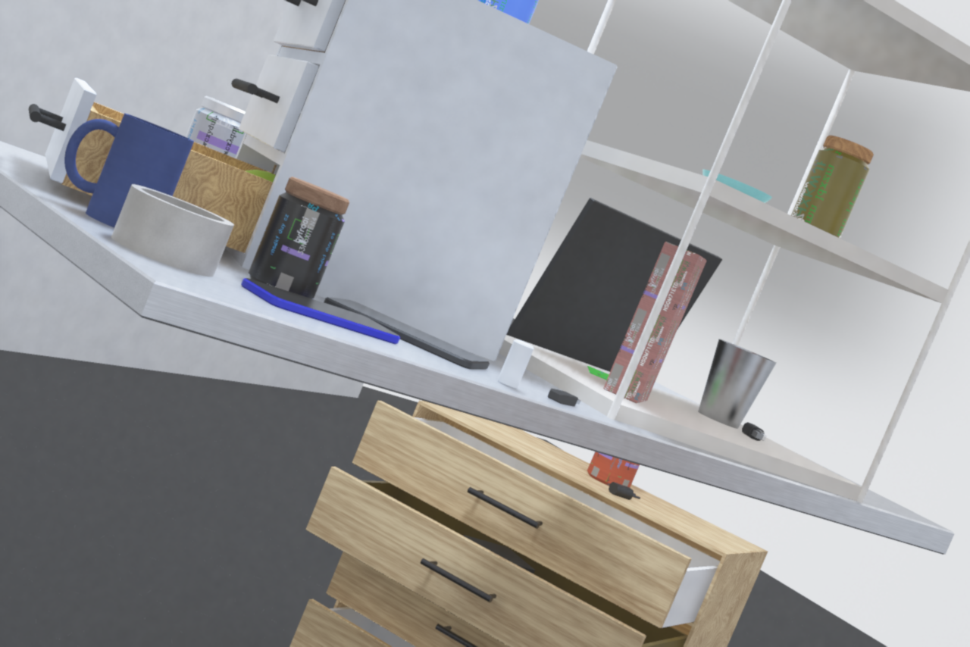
[INFO] the jar @ (299, 238) range from camera: 4.5 feet
[INFO] the cup @ (733, 383) rearward offset from the mug @ (129, 163): 1.3 feet
[INFO] camera-to-phone @ (414, 336) distance: 4.7 feet
[INFO] depth margin the spot at (697, 406) over the spot at (712, 170): 1.3 feet
[INFO] the spot at (893, 48) z distance from camera: 5.5 feet
[INFO] the spot at (251, 192) depth from viewpoint: 4.9 feet
[INFO] point-to-point distance the jar @ (299, 238)–the cup @ (733, 383): 2.0 feet
